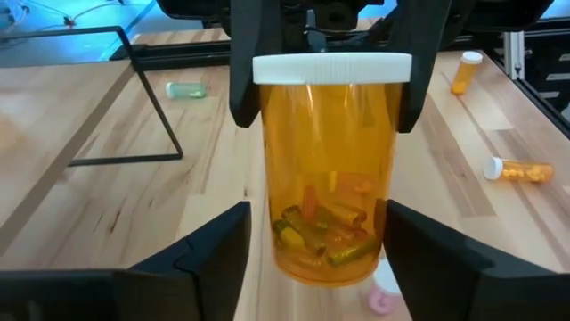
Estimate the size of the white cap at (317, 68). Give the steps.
Physical size: about 4.2 cm
Edge pixels: (253, 68), (411, 68)
Size in the image = 411 - 253 = 158 px
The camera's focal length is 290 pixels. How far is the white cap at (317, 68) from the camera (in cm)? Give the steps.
Depth = focal length * physical size / size in the image = 290 * 4.2 / 158 = 7.7 cm
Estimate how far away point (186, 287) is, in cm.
5.5
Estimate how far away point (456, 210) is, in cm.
32.0
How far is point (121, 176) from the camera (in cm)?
39.6
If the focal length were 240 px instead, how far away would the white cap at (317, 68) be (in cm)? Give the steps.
Depth = focal length * physical size / size in the image = 240 * 4.2 / 158 = 6.4 cm
